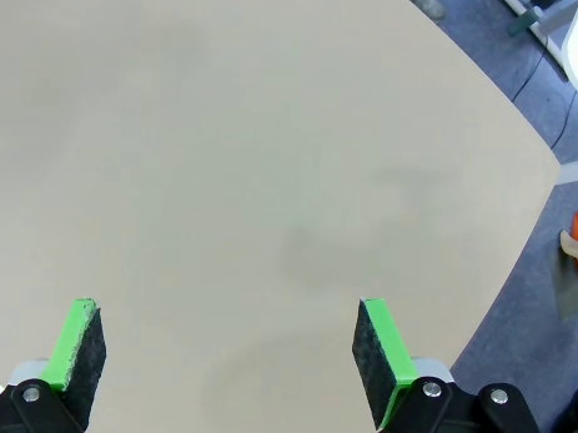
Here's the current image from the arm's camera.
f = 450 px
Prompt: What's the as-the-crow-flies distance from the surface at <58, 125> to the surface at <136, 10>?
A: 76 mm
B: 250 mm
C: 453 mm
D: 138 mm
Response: D

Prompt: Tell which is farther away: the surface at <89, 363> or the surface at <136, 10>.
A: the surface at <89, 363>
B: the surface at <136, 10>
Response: B

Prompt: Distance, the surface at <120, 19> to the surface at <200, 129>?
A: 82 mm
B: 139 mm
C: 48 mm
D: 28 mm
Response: B

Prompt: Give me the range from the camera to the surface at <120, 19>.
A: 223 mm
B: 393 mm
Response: B

